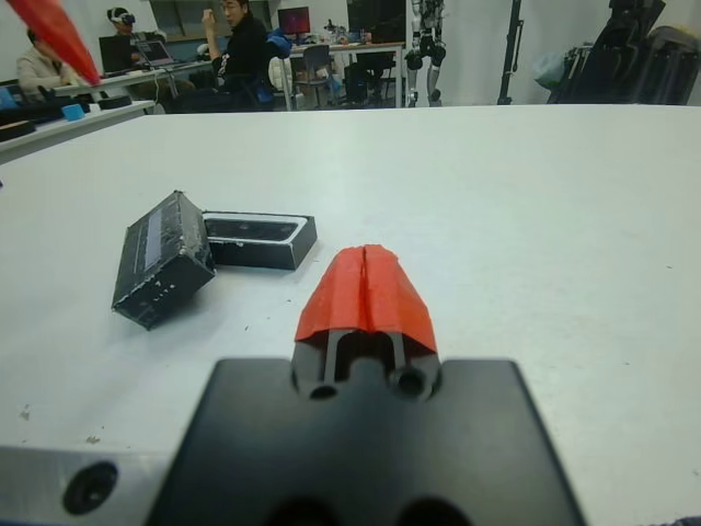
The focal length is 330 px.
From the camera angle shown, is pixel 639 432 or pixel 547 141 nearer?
pixel 639 432

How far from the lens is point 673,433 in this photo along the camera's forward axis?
0.13 metres

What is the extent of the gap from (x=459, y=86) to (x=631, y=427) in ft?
12.11

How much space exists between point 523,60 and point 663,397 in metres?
3.63

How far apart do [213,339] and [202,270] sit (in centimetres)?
4.2

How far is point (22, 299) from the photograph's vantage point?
0.24 m

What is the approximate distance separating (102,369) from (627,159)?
51.3cm

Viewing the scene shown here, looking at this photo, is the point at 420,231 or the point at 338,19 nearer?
the point at 420,231

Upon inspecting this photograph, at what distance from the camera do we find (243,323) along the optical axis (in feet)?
0.66

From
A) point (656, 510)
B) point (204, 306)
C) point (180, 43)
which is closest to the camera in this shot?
point (656, 510)

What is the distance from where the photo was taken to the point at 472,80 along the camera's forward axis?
10.102 feet

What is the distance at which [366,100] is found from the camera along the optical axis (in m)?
3.45

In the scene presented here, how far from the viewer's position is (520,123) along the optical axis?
49.6 cm

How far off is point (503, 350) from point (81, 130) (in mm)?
1251

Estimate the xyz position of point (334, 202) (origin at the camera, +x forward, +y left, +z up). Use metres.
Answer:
(0.330, 0.027, 0.083)

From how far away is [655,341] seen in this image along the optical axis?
16.9cm

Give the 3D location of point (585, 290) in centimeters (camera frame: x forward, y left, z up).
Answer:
(20.2, -13.9, -0.4)

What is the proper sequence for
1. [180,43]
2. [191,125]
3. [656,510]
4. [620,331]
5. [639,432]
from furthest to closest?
1. [180,43]
2. [191,125]
3. [620,331]
4. [639,432]
5. [656,510]

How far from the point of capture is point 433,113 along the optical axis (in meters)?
0.58

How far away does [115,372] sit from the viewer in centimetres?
17.8

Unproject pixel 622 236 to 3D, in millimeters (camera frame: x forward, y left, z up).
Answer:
(247, -199, 36)

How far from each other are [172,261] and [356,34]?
12.376 ft

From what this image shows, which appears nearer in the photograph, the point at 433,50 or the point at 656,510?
the point at 656,510
